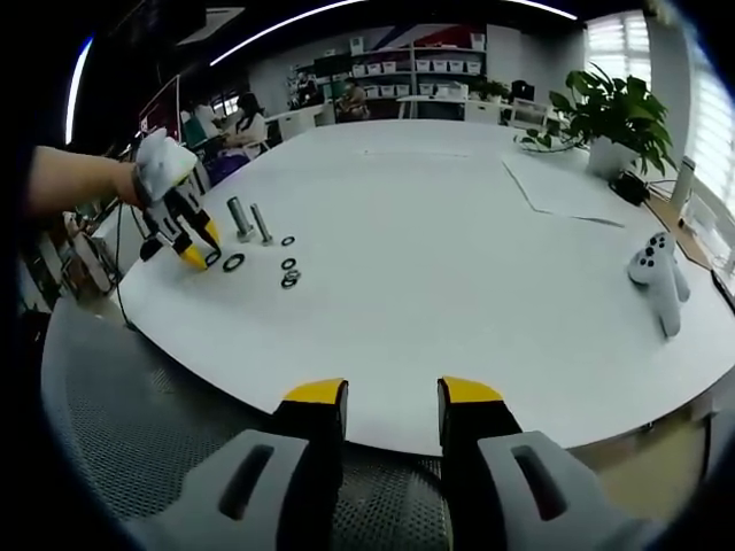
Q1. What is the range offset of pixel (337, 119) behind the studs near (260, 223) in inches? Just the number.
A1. 127.6

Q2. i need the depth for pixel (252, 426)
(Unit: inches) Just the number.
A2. 5.5

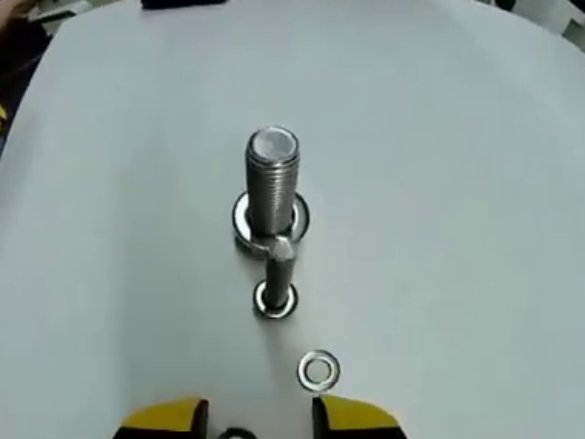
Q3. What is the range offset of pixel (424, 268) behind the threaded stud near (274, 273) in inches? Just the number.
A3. 2.4

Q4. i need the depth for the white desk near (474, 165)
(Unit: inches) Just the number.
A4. 8.5

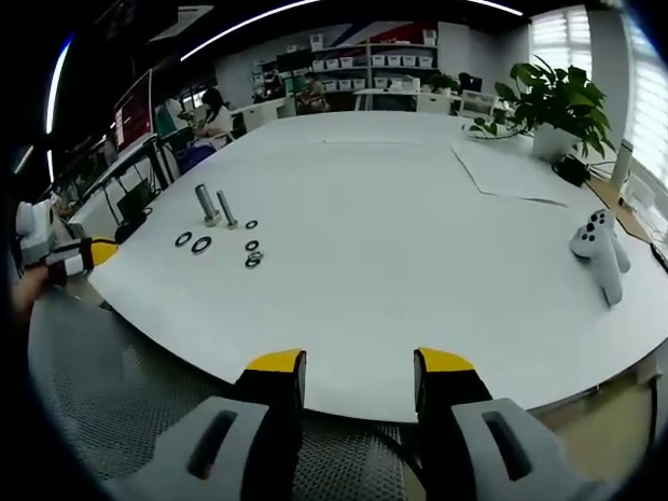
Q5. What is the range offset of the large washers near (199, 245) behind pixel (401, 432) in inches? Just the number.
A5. 7.5

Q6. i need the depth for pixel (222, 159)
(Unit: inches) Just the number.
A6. 25.0

